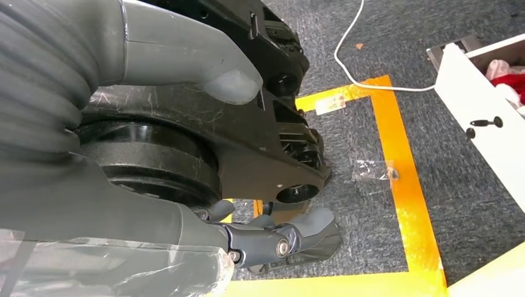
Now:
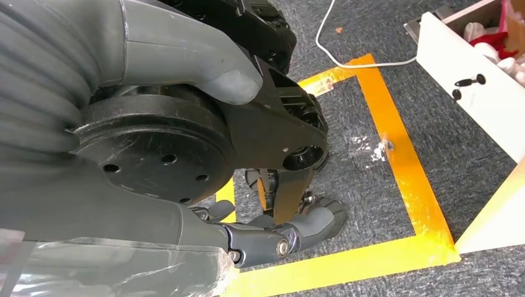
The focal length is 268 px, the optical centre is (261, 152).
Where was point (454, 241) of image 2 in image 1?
[447, 284]
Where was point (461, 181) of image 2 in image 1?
[463, 223]
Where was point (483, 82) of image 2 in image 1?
[500, 125]
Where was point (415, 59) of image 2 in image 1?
[433, 88]
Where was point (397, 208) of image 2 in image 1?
[394, 240]
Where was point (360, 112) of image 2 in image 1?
[369, 135]
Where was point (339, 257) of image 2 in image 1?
[328, 280]
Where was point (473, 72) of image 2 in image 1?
[491, 114]
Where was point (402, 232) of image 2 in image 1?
[395, 266]
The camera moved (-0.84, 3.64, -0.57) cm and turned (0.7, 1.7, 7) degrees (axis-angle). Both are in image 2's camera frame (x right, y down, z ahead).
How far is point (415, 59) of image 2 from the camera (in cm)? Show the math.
Same point in image 1: (433, 88)
Lens distortion: small
With the camera's turn undone = (433, 88) rotated by (-0.7, -1.7, -7) degrees = (413, 73)
Shift in y = 73 − 59 = 14 px
Pixels from centre = 73 − 152 = -79 px
Depth = (focal length × move down − pixels from centre × move ahead) / shift = (268 × 3.64 − (-79) × (-0.57)) / 14 = (975.52 − 45.03) / 14 = 930.49 / 14 = 66.5 cm
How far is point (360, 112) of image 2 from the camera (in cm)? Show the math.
Same point in image 1: (369, 135)
Lens distortion: small
With the camera's turn undone = (369, 135) rotated by (-0.7, -1.7, -7) degrees = (357, 126)
Shift in y = 126 − 112 = 14 px
Pixels from centre = 126 − 152 = -26 px
Depth = (focal length × move down − pixels from centre × move ahead) / shift = (268 × 3.64 − (-26) × (-0.57)) / 14 = (975.52 − 14.82) / 14 = 960.7 / 14 = 68.6 cm
